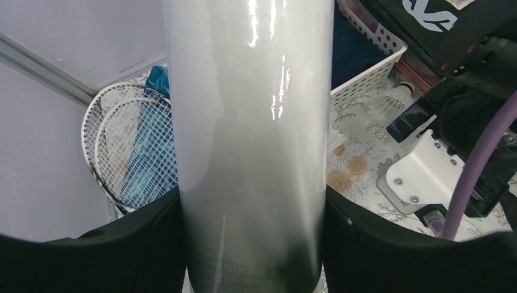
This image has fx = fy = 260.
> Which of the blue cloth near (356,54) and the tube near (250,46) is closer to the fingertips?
The tube.
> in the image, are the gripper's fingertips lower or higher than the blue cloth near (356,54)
Lower.
